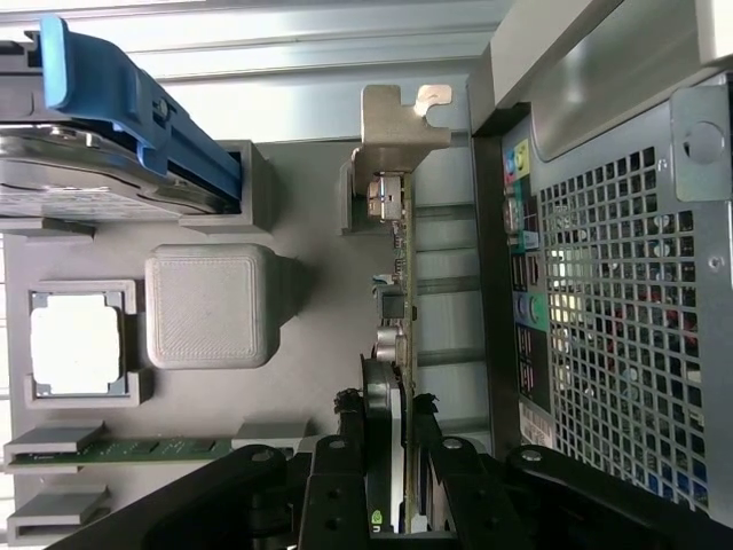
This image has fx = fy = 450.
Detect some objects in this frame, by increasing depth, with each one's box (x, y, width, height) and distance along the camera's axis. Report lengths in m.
1. gray plastic box: [145, 244, 147, 125]; 0.101 m
2. gray component tray: [5, 143, 388, 367]; 0.244 m

